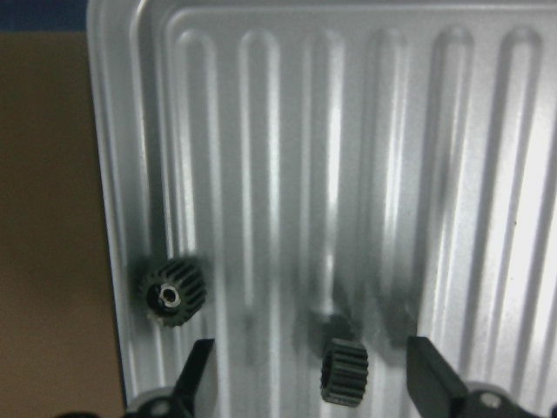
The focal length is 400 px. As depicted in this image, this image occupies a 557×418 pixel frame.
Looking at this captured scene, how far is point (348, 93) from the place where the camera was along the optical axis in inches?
5.21

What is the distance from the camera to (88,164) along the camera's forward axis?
0.147 metres

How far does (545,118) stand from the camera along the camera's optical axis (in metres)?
0.130

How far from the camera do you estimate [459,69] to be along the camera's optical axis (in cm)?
12.8

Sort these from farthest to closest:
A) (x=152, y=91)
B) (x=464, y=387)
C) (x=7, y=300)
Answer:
(x=7, y=300)
(x=152, y=91)
(x=464, y=387)

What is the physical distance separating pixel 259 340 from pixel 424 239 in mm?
72

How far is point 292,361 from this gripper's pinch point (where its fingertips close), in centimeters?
0.7

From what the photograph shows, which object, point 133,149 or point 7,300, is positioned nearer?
point 133,149

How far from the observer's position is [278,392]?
162 millimetres

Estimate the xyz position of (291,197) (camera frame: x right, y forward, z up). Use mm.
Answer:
(4, 142, 4)

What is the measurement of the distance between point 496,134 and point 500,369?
0.089m

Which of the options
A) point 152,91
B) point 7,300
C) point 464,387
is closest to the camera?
point 464,387

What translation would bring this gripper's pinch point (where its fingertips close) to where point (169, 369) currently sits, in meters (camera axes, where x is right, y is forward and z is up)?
(-0.056, 0.001, -0.006)

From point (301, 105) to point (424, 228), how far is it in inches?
2.37

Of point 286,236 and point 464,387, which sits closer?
point 464,387

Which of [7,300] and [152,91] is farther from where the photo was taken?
[7,300]

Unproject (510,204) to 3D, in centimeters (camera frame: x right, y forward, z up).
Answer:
(7.8, 13.8, 0.2)

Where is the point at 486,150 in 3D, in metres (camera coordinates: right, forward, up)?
(0.068, 0.134, 0.019)

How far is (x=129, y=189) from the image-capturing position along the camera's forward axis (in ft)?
0.463

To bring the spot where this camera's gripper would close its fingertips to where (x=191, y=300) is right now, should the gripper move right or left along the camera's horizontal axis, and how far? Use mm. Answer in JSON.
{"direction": "left", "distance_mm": 43}

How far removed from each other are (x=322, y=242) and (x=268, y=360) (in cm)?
5.3

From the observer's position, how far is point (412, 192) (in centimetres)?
13.9

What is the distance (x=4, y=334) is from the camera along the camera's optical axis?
16.8 cm

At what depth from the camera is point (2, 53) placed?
13.9 cm

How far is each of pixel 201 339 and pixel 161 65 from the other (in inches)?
3.85

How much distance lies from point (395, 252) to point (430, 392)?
0.046 m
